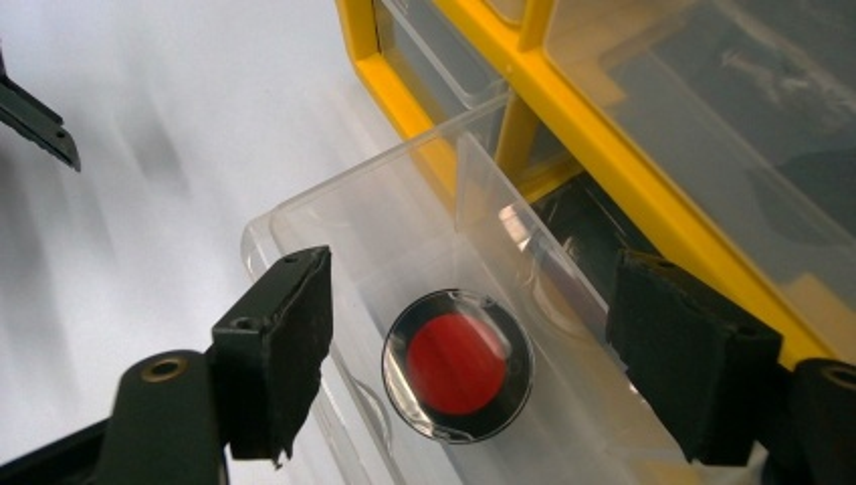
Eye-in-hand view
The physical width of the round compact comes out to 6 cm.
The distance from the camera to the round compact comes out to 18 cm.
